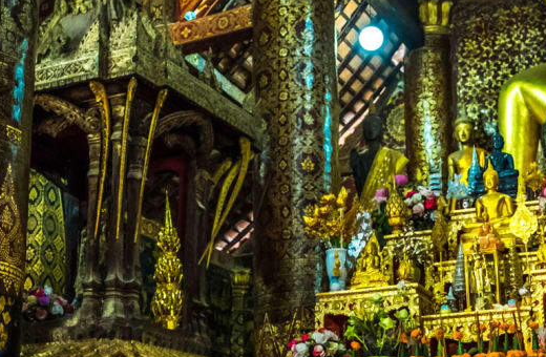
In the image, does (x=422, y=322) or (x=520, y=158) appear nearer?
(x=422, y=322)

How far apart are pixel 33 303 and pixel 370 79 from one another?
9303 millimetres

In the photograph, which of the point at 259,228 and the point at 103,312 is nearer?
the point at 103,312

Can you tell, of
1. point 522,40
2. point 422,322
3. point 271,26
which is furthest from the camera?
point 522,40

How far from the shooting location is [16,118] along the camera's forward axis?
3956 millimetres

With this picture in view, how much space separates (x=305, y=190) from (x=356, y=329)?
1977mm

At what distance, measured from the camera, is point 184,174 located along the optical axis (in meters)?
6.15

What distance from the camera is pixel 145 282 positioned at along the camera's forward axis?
22.3ft

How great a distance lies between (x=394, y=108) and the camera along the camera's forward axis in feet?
44.5

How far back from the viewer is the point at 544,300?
14.7 feet

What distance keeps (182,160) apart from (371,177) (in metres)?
2.06

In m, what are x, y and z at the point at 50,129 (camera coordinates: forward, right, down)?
(5.73, -1.27, -0.28)

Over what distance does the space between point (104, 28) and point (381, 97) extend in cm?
901

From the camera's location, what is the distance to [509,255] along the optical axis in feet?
17.5

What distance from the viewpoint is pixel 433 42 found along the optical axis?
12181mm

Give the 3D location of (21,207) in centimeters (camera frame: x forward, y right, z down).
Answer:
(392, -98, 11)

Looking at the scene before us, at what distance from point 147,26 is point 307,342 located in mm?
2085

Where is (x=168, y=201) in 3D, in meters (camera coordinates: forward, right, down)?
(6.01, -0.63, 0.14)

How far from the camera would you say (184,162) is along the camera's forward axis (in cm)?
616

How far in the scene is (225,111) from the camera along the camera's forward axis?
20.0 feet

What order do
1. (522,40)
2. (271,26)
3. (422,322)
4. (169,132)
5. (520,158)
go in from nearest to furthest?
1. (422,322)
2. (169,132)
3. (271,26)
4. (520,158)
5. (522,40)

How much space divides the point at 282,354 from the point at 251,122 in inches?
60.2

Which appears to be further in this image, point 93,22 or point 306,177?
point 306,177
